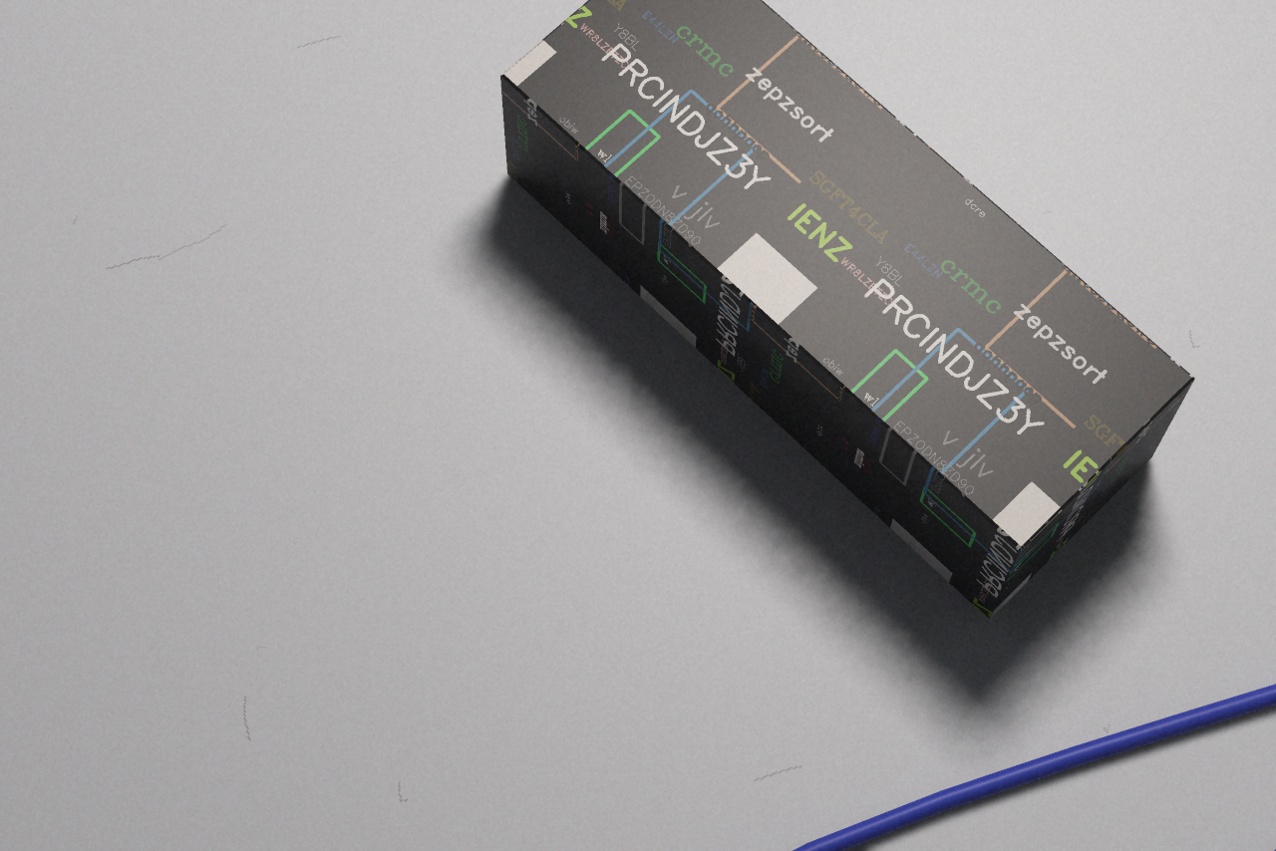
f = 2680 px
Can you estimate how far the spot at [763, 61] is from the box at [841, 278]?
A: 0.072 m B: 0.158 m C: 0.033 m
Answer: A
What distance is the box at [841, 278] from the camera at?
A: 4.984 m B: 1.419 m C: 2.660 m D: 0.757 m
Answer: D
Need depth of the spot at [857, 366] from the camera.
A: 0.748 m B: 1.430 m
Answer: A
